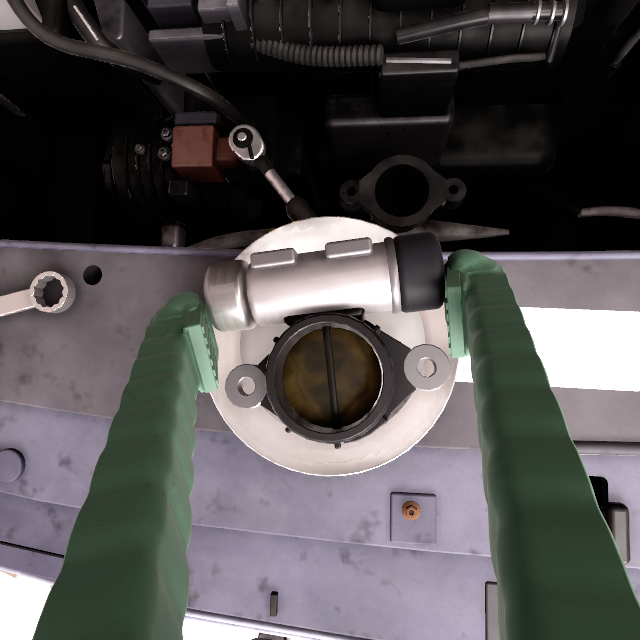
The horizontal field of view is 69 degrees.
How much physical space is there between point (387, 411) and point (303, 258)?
0.09 metres

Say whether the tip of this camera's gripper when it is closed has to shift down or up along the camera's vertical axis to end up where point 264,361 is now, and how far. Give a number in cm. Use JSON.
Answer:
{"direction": "down", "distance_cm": 2.6}

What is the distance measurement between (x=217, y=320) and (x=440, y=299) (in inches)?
4.19

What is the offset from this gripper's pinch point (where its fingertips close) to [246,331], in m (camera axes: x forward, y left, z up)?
(0.069, 0.051, -0.012)

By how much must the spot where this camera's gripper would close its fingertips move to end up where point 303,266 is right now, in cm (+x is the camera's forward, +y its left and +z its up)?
(-1.3, 1.1, 2.1)

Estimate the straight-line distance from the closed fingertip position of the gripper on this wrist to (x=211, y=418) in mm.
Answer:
122

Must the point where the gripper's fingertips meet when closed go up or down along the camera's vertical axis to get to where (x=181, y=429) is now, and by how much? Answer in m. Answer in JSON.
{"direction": "down", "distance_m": 0.037}

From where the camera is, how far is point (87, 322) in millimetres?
318

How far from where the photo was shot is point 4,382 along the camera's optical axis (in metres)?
0.32

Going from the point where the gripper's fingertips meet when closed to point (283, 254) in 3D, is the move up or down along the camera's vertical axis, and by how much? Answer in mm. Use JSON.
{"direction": "up", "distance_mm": 26}

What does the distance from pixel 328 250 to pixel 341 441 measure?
8.7cm

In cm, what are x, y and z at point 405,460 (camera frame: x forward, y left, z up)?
(29.7, -5.4, -8.9)

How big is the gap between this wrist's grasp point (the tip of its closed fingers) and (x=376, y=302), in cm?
2.7

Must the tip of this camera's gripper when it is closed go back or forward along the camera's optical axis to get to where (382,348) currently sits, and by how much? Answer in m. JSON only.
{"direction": "back", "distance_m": 0.023}

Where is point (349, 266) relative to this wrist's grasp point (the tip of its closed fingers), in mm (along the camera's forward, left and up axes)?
(-17, -10, 20)

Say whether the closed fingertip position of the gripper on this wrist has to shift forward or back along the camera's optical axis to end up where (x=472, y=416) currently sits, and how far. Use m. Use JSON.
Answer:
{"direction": "forward", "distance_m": 0.051}

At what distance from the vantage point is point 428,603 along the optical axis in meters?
0.30

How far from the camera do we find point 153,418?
0.13 m

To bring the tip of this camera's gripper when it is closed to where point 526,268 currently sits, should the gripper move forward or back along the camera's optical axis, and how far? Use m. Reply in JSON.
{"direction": "forward", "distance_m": 0.055}

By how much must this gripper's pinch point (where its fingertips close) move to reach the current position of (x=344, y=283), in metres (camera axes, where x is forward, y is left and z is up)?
(-0.017, -0.008, 0.013)
